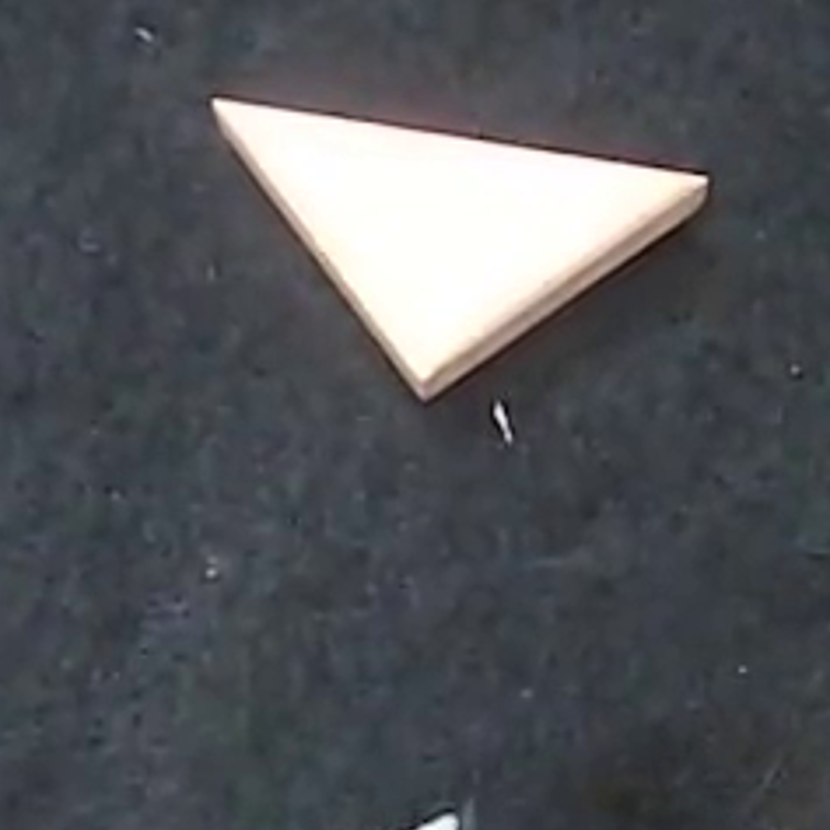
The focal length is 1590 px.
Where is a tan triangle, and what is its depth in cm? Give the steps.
Pixel: (457, 225)
Opposite edges: (420, 396), (462, 137)
Apparent span = sqrt((462 - 420)^2 + (396 - 137)^2) = 262 px
Real span: about 2.7 cm
Depth = focal length * real span / apparent span = 1590 * 2.7 / 262 = 16.4 cm
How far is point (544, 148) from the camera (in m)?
0.165
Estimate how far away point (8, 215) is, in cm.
16.4
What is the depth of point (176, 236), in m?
0.164
